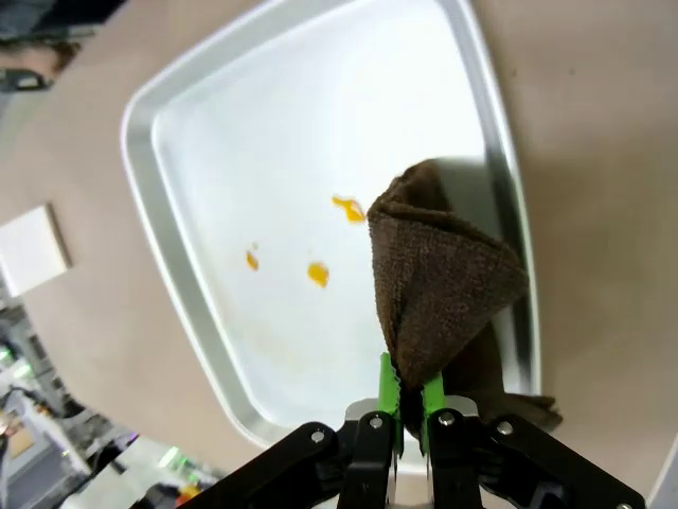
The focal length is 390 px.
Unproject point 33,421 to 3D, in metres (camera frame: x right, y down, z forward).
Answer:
(-2.287, 1.183, 2.135)

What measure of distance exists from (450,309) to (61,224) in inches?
21.72

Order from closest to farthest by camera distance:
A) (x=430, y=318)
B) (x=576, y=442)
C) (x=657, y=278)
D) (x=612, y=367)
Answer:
(x=430, y=318) → (x=657, y=278) → (x=612, y=367) → (x=576, y=442)

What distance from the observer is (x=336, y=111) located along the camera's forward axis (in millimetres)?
229

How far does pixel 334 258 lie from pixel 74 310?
0.516 meters

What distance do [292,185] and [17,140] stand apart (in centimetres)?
55.2

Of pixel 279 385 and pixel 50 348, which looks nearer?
pixel 279 385

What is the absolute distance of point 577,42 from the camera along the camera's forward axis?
0.145 meters

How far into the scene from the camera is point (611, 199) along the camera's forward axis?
172mm

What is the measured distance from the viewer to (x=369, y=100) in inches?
8.54

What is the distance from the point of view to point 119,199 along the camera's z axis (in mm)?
365

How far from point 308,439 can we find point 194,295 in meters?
0.278

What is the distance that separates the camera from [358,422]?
104 millimetres

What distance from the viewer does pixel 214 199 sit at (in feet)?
0.991

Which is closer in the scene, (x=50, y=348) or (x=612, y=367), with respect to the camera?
(x=612, y=367)

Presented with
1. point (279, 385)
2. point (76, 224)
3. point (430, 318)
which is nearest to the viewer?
point (430, 318)

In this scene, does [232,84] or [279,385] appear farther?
[279,385]

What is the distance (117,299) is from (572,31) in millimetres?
529

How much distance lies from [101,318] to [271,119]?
425 mm

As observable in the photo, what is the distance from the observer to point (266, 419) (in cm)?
38.2

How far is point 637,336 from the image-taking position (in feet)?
0.620

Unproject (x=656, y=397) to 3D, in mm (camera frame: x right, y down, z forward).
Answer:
(229, 93, 192)

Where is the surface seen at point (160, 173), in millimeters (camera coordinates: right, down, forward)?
(-155, -83, 318)
